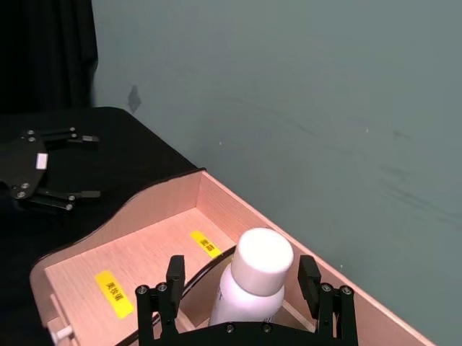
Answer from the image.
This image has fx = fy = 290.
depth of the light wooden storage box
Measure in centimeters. From the viewpoint of this photo, the light wooden storage box is 29.1 cm away.
